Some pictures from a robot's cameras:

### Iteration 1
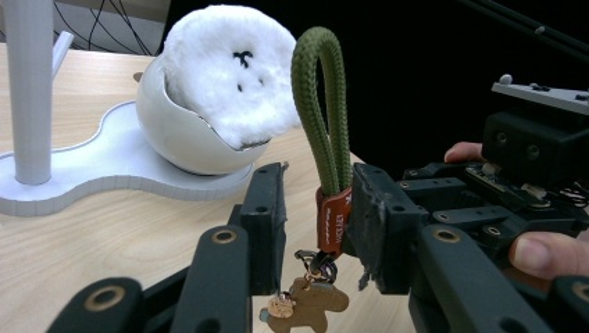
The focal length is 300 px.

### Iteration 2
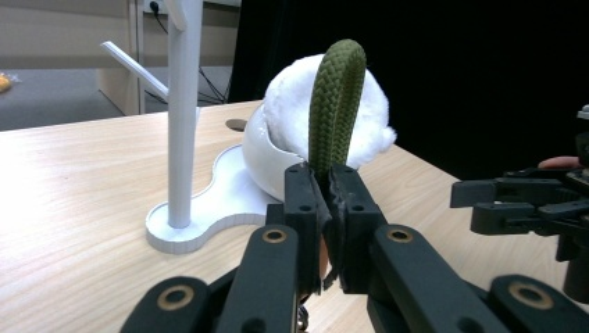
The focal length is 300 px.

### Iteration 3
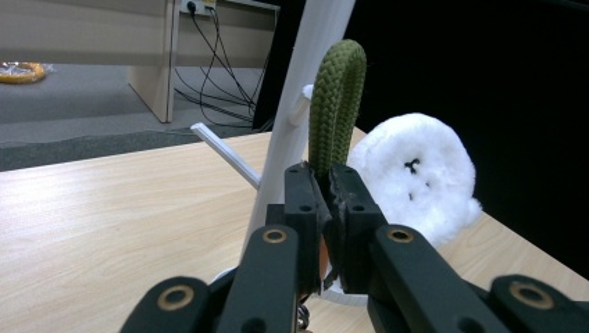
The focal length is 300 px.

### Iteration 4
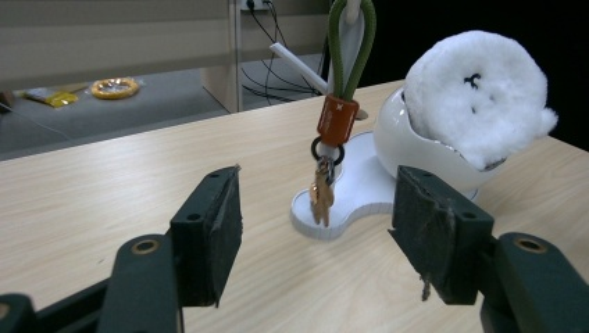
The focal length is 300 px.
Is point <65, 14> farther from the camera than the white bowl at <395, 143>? yes
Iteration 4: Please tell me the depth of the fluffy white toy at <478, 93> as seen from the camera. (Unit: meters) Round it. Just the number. 0.29
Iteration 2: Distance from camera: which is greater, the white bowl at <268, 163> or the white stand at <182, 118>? white bowl
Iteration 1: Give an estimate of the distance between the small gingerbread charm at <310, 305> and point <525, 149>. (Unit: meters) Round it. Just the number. 0.15
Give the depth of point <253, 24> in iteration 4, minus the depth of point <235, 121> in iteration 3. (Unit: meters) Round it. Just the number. -0.30
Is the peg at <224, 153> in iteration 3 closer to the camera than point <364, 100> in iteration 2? yes
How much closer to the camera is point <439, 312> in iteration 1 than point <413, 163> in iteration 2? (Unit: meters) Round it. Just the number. 0.47
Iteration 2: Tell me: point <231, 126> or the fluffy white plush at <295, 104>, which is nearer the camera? fluffy white plush at <295, 104>
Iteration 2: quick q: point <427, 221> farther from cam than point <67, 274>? yes
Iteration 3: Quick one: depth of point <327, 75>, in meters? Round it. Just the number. 0.09
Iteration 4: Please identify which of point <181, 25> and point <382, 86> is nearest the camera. point <382, 86>
